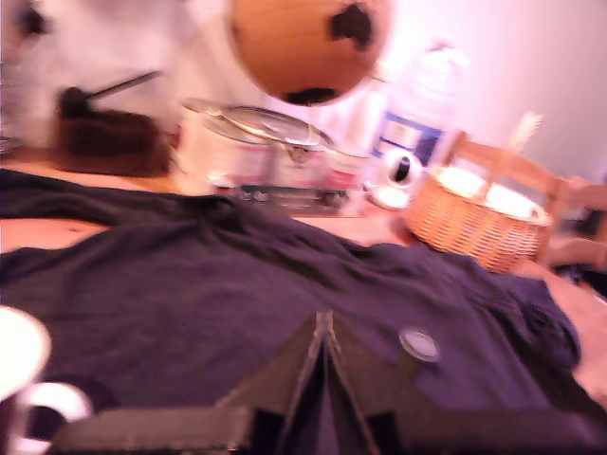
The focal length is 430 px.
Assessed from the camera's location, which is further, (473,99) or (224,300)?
(473,99)

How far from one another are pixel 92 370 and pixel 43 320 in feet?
0.220

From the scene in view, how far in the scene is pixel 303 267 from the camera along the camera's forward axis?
531 mm

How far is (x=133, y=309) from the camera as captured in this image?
15.27 inches

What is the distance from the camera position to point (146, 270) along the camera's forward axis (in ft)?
1.468

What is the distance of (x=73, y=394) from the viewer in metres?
0.228

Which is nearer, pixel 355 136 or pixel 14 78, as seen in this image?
pixel 14 78

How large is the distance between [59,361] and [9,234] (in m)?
0.203

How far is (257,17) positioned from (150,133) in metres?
0.240

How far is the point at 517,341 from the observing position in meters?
0.486

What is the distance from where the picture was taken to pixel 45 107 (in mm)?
636

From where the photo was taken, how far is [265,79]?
0.629m

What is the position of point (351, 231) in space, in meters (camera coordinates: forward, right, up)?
(0.716, 0.075, 0.000)

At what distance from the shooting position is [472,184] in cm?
76.5

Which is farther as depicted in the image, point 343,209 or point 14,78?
point 343,209

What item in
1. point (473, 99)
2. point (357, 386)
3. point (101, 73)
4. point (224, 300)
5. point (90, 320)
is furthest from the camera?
point (473, 99)

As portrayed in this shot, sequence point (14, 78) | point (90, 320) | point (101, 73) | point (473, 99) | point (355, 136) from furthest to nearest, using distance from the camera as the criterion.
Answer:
1. point (473, 99)
2. point (355, 136)
3. point (101, 73)
4. point (14, 78)
5. point (90, 320)

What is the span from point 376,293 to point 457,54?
63.1 cm

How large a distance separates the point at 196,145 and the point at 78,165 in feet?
0.568

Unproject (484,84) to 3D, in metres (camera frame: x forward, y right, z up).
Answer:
(1.056, 0.436, 0.362)

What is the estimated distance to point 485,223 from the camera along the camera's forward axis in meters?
0.667

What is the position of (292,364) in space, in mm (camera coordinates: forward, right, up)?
(94, -3, -29)

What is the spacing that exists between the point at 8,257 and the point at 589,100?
1.507 metres
